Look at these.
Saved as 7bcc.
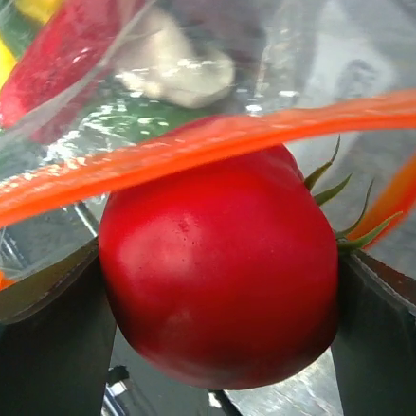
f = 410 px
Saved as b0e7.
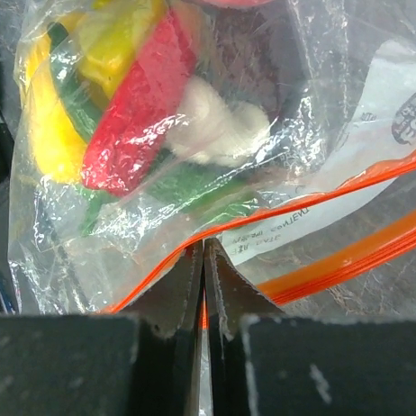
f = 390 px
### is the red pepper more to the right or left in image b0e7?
Left.

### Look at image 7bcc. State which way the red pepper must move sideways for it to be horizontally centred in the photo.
Right.

